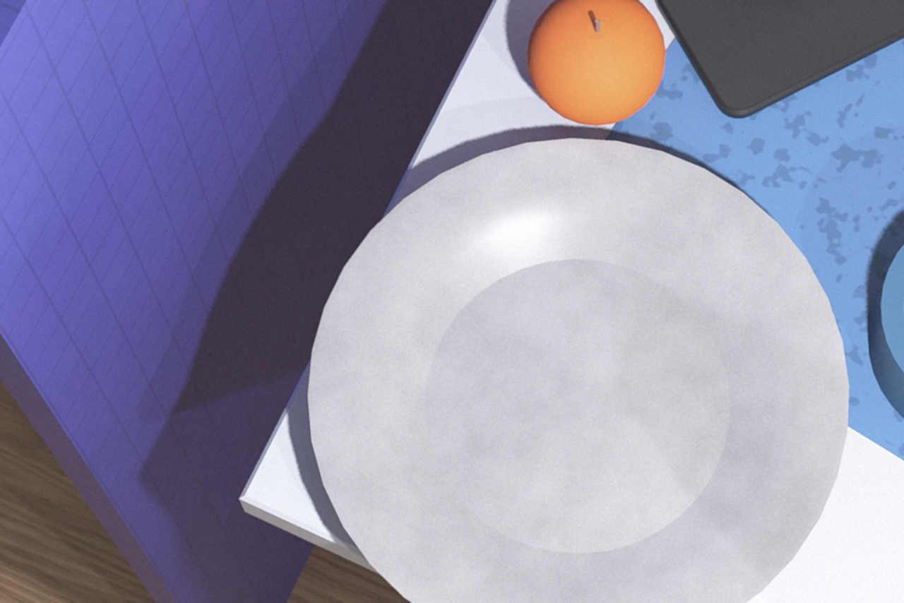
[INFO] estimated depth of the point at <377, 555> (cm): 113.7
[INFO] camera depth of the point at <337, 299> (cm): 117.1
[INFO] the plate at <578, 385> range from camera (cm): 117.7
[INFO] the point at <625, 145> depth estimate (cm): 118.8
